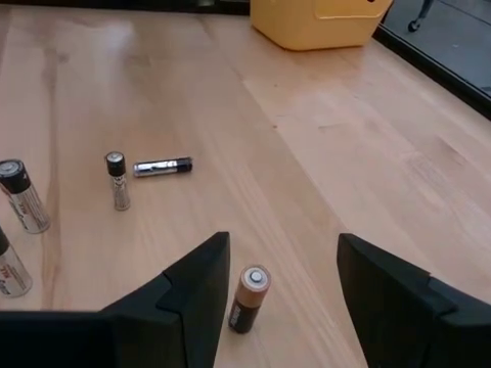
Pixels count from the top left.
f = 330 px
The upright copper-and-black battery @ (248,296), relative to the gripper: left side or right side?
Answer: Left
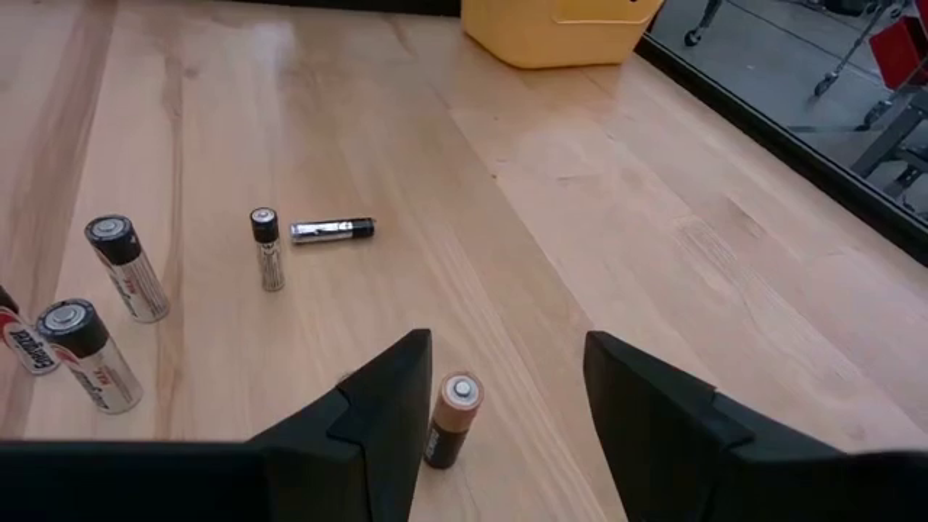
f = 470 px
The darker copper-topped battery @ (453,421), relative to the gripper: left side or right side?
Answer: Left
